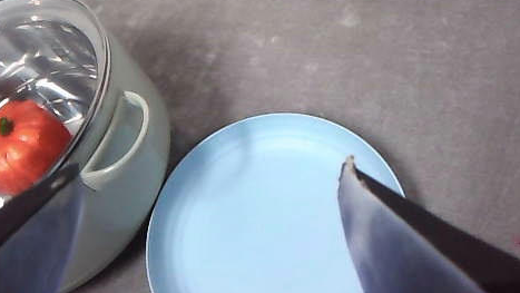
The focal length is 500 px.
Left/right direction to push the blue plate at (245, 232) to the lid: left.
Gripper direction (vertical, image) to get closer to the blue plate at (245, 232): down.
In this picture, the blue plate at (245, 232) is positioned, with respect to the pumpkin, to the right.
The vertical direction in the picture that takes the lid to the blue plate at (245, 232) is down.
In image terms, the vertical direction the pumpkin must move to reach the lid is up.
